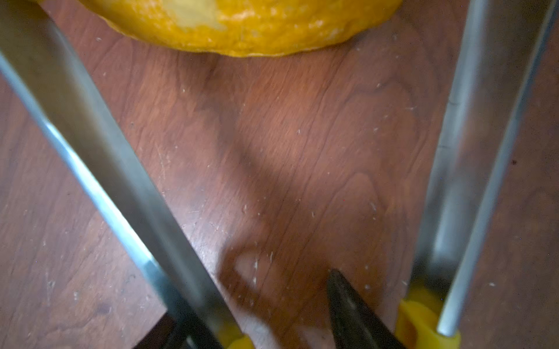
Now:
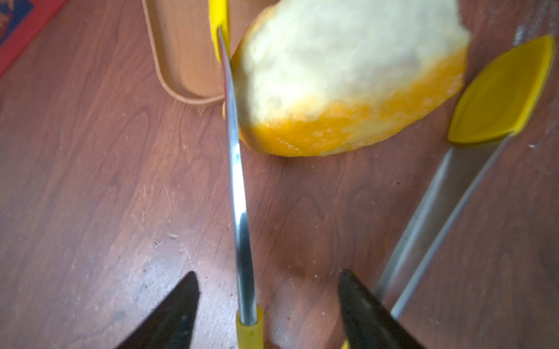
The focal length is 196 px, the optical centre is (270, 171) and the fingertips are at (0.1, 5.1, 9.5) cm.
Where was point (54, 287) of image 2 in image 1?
[24, 266]
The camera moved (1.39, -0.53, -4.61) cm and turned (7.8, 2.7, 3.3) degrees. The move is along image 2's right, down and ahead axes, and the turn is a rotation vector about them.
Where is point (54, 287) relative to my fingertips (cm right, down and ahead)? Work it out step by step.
Match in image 1: (24, 266)
Lens distortion: small
Corrected for the turn = (24, 266) rotated by (-7.8, -2.7, -3.3) degrees = (-18, 327)
Shift in x = -18 - 54 = -72 px
Pixels from centre = -18 - 270 = -288 px
Depth = (focal length * move right - pixels from centre * move ahead) / shift = (196 * 1.39 - (-288) * (-4.61)) / (-72) = (272.44 - 1327.68) / (-72) = -1055.24 / (-72) = 14.7 cm
Right of the camera ≈ -16.2 cm
Down from the camera ≈ 8.2 cm
Offset = (right, down, depth) - fingertips = (-16.2, 8.2, 14.7) - (0.1, 5.1, 9.5) = (-16.3, 3.1, 5.2) cm
Between the fingers? no
